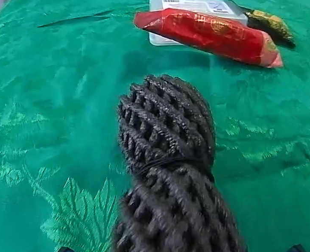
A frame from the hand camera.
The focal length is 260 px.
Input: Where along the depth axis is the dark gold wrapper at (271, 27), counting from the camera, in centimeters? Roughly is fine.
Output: About 25 centimeters.
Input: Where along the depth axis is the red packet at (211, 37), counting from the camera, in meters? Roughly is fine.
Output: About 0.20 meters.
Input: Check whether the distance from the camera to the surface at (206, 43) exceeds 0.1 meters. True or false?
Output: True.
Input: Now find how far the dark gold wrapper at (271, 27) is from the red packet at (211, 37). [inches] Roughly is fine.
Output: About 4 inches.
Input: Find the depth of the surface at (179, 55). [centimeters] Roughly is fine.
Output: About 23 centimeters.
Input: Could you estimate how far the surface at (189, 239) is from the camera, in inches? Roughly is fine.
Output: About 3 inches.
